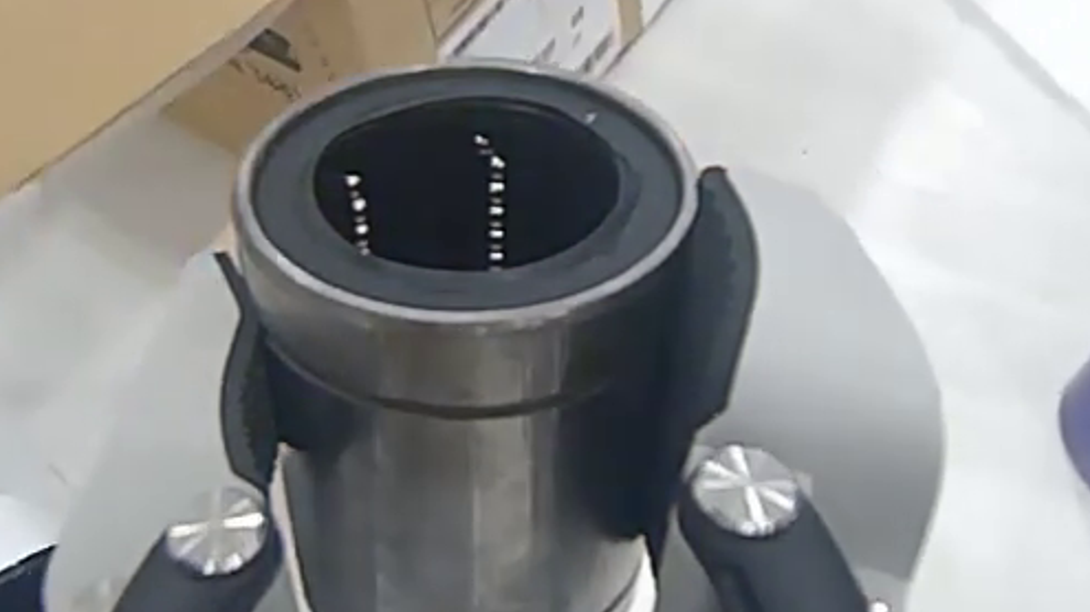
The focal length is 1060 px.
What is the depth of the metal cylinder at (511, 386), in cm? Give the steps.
True size ≈ 3.9 cm
Edges: (273, 351), (654, 408)
Size in pixels = √((654 − 273)² + (408 − 351)²) = 385 px
Distance from the camera = focal length × true size ÷ size in pixels = 1060 × 3.9 ÷ 385 = 10.7 cm
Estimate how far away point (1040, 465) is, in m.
0.338
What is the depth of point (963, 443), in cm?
34.6
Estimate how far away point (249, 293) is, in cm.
11.1
